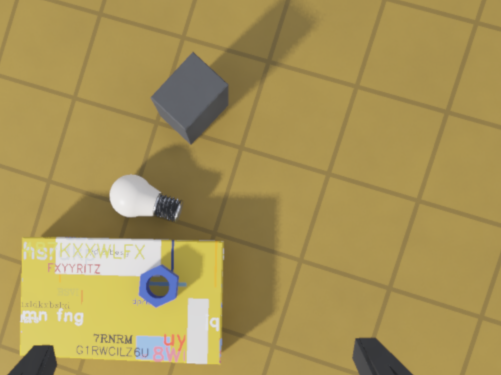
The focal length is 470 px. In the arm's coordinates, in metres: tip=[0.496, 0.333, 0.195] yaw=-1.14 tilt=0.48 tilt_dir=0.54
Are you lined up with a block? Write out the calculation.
Block: at (191, 98)
Going straight down, the gripper lands at: (215, 293)
Offset right in the picture ≈ -0.008 m
Offset up in the picture ≈ 0.100 m
Picture right, in the arm's axes = (cos(yaw), sin(yaw)) = (cos(-1.14), sin(-1.14)) = (0.418, -0.909)
Picture up, in the arm's axes = (-sin(yaw), cos(yaw)) = (0.909, 0.418)
Move = offset right × picture right + offset up × picture up = -0.008 × (0.418, -0.909) + 0.100 × (0.909, 0.418) = (0.088, 0.049) m
Goal = tip + move = (0.496, 0.333) + (0.088, 0.049) = (0.584, 0.382) m
Distance to move = √(0.088² + 0.049²) = 0.101 m
Lined up (within 0.02 m)? 0.101 ≥ 0.02, so no
